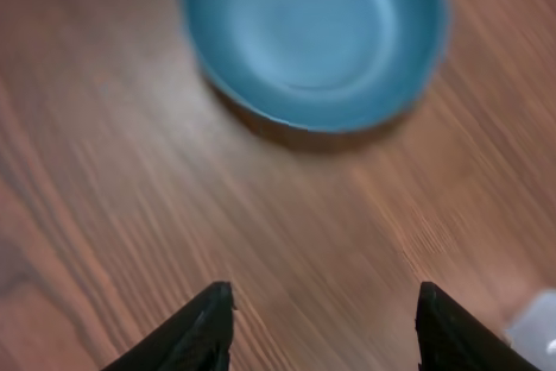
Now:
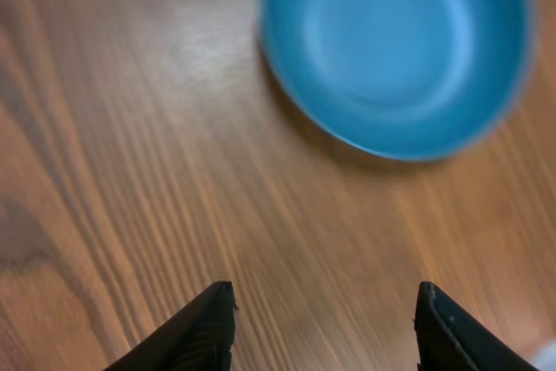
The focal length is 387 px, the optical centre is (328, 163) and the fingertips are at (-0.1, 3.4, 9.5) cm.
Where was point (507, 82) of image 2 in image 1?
[431, 39]
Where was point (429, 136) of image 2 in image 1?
[369, 106]
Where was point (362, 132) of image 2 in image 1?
[308, 114]
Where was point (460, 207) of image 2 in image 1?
[418, 172]
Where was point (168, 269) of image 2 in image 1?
[142, 273]
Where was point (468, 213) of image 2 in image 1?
[428, 177]
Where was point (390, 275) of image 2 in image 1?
[361, 249]
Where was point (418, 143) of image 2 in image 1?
[362, 112]
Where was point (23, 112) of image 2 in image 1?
out of view
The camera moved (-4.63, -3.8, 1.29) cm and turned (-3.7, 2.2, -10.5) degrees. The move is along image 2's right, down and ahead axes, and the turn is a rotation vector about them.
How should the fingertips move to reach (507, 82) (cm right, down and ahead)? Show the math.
In image 1: (431, 39)
Lens distortion: small
Corrected for the turn = (431, 39) rotated by (3.7, -2.2, 10.5) degrees = (441, 32)
Disparity in x = 441 - 507 = -66 px
Pixels from centre = 441 - 328 = 113 px
Depth = (focal length * move right - pixels from centre * move ahead) / disparity = (387 * (-4.63) - 113 * 1.29) / (-66) = (-1791.81 - 145.77) / (-66) = -1937.58 / (-66) = 29.4 cm
Right of the camera ~ 13.8 cm
Down from the camera ~ -6.2 cm
From the fingertips = (right, down, depth) - fingertips = (13.8, -6.2, 29.4) - (-0.1, 3.4, 9.5) = (13.9, -9.6, 19.9) cm
If I closed now, would that point be between the fingertips? no
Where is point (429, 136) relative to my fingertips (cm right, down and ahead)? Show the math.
In image 1: (369, 106)
Lens distortion: small
Corrected for the turn = (369, 106) rotated by (3.7, -2.2, 10.5) degrees = (367, 88)
Disparity in x = 367 - 429 = -62 px
Pixels from centre = 367 - 328 = 39 px
Depth = (focal length * move right - pixels from centre * move ahead) / disparity = (387 * (-4.63) - 39 * 1.29) / (-62) = (-1791.81 - 50.31) / (-62) = -1842.12 / (-62) = 29.7 cm
Right of the camera = (x - centre x) * depth / focal length = (429 - 328) * 29.7 / 387 = 7.8 cm
Down from the camera = (y - centre y) * depth / focal length = (136 - 163) * 29.7 / 387 = -2.1 cm
From the fingertips = (right, down, depth) - fingertips = (7.8, -2.1, 29.7) - (-0.1, 3.4, 9.5) = (7.9, -5.5, 20.2) cm
If I closed now, would that point be between the fingertips? no
